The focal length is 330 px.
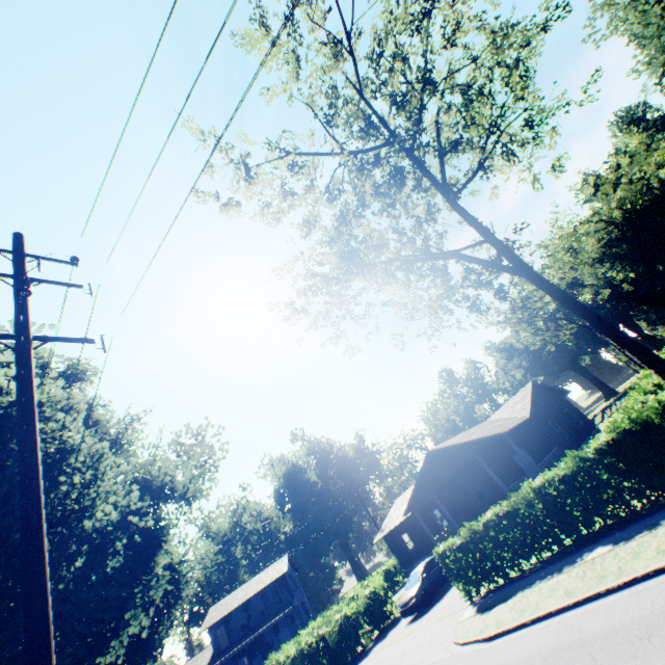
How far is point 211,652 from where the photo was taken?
39.9m

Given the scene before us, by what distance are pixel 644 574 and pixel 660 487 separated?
12.9 ft

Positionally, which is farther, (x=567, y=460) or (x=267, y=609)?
(x=267, y=609)

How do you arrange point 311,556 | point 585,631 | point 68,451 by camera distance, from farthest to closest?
point 311,556
point 68,451
point 585,631

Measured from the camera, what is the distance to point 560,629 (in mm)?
7840

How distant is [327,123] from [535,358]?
80446 mm

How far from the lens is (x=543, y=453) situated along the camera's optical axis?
2383 centimetres

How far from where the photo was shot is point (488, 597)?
1267cm

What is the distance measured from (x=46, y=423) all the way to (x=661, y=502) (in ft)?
76.1

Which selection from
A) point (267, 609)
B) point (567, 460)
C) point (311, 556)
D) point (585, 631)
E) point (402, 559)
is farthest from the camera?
point (311, 556)

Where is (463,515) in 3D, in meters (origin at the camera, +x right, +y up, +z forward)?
(11.11, -15.50, 28.11)

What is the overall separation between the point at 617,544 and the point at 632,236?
1631 inches

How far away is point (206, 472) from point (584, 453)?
71.1 feet

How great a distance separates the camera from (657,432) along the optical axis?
32.3 ft

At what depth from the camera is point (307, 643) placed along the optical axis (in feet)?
70.9

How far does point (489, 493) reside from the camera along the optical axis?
87.5ft

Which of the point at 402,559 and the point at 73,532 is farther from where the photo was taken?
the point at 402,559

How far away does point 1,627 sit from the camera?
13.2 m

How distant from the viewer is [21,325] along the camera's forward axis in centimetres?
547

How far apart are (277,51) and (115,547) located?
21692mm

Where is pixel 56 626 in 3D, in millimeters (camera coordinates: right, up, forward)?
(-12873, -13697, 15516)

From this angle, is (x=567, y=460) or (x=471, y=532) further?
(x=471, y=532)

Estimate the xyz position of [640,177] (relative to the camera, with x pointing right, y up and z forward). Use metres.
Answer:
(33.36, 16.82, 36.00)
